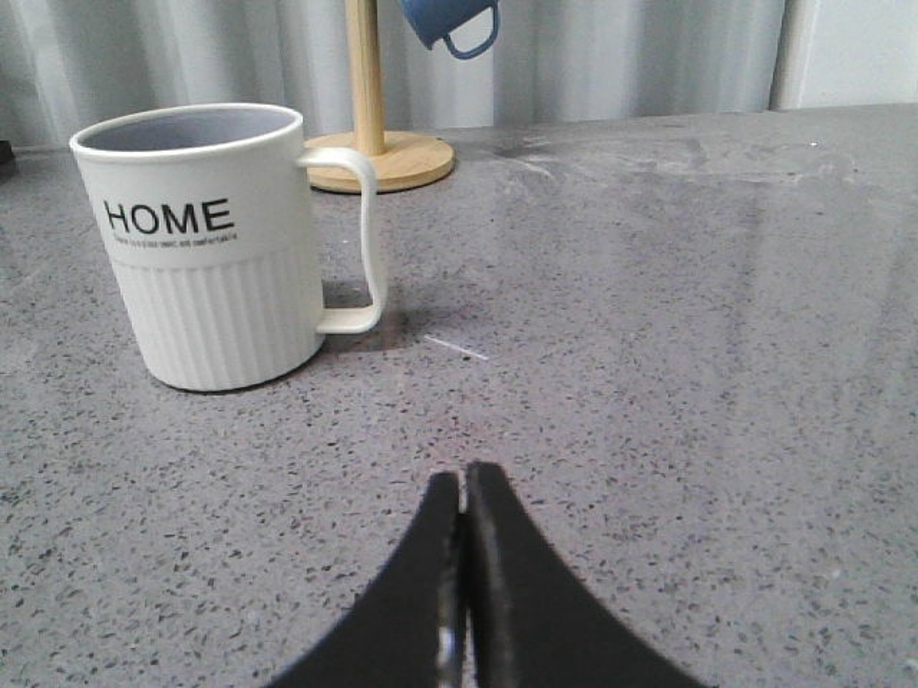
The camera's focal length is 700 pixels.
the cup side-to-side offset from the fingertips: 8.5 centimetres to the left.
the cup axial distance ahead of gripper: 14.1 centimetres.
